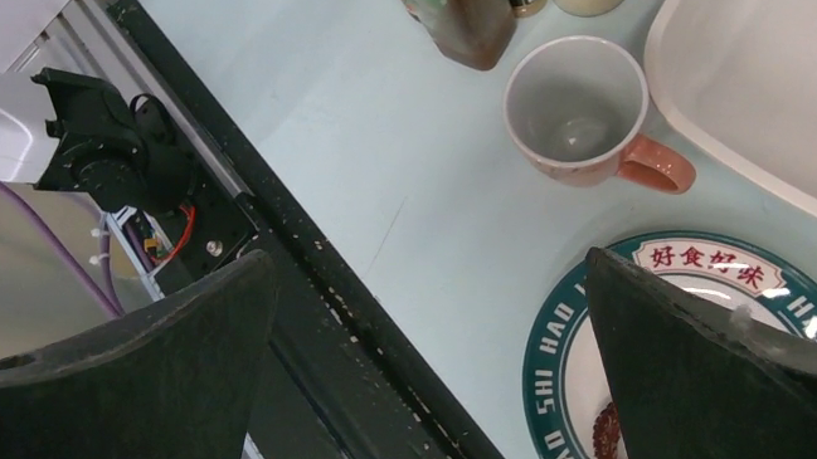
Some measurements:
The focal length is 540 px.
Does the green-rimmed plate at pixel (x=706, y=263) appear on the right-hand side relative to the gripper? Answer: Yes.
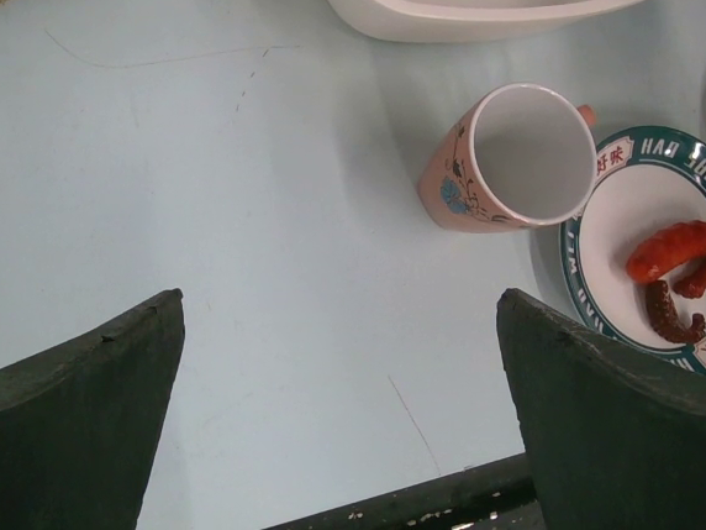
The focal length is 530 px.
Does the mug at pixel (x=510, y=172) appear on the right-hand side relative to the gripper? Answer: Yes.
